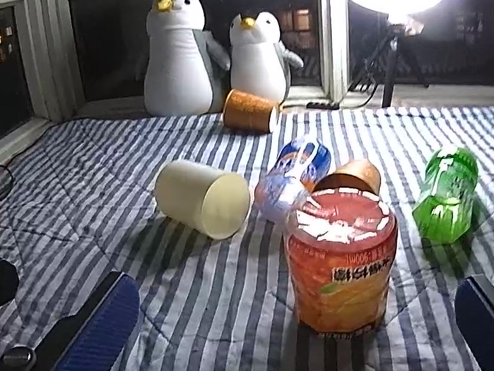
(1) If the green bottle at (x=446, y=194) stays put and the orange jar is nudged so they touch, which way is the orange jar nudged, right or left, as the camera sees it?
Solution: Right
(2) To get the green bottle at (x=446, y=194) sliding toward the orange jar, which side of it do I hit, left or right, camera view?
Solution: Right
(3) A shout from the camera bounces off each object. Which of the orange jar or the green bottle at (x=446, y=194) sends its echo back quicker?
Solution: The orange jar
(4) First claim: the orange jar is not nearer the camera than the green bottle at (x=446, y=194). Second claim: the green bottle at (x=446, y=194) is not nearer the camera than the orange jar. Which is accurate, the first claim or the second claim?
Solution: The second claim
